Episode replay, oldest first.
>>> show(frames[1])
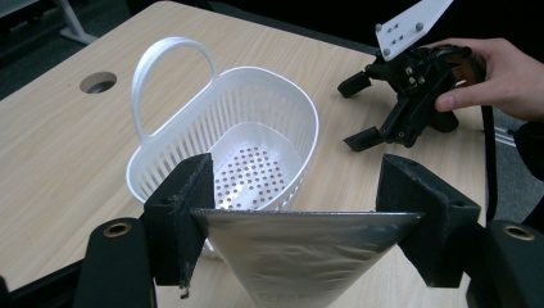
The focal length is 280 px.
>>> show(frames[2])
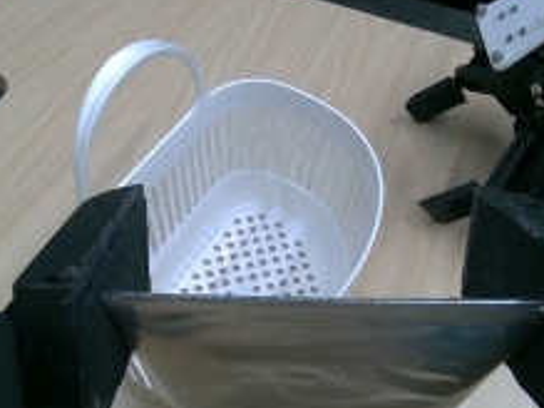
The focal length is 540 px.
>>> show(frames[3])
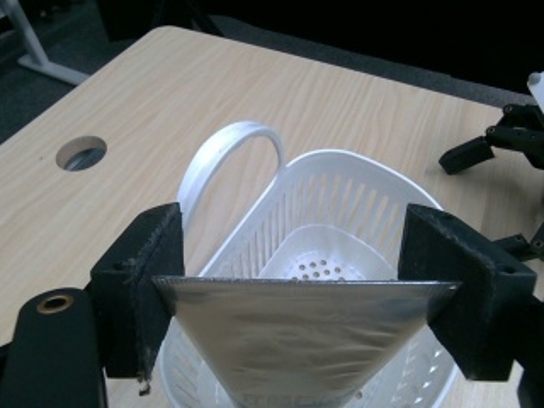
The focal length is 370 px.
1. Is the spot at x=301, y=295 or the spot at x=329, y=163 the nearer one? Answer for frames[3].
the spot at x=301, y=295
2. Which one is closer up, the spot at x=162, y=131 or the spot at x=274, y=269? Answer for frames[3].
the spot at x=274, y=269
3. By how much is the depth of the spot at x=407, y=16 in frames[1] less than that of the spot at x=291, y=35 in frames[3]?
1208 mm
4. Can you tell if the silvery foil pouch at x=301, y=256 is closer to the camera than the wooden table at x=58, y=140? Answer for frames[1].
yes
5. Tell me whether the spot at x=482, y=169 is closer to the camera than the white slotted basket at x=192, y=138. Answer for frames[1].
no
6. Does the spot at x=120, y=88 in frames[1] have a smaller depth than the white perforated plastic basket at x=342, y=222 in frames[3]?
no
